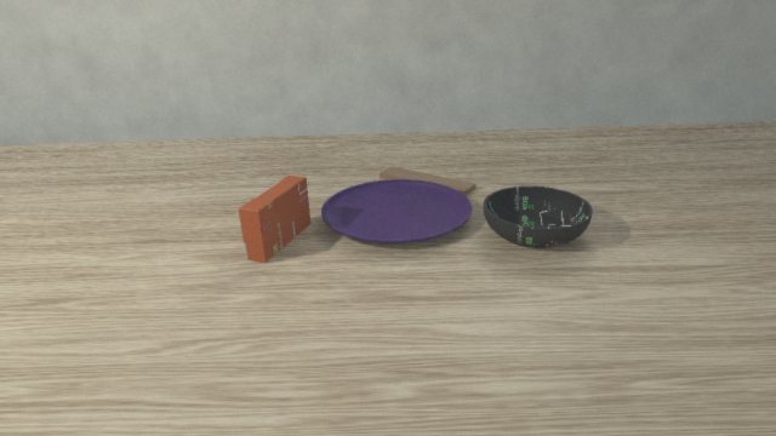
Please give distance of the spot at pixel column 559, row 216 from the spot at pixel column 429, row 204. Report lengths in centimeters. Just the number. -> 12.9
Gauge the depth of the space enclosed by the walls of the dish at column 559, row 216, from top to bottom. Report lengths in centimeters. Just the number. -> 2.4
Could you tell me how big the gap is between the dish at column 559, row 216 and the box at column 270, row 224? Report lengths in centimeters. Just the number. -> 16.6
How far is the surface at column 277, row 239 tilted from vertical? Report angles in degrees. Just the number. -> 0
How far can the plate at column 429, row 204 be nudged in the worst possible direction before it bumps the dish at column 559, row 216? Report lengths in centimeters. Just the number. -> 1.4
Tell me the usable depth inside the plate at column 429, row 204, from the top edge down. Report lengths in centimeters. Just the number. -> 0.9
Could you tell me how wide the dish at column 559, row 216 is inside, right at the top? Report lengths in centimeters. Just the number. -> 9.1
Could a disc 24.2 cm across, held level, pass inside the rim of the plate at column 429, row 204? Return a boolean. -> false
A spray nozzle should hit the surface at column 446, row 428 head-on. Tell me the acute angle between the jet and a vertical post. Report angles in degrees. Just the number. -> 0
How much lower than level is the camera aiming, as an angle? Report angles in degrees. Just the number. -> 25
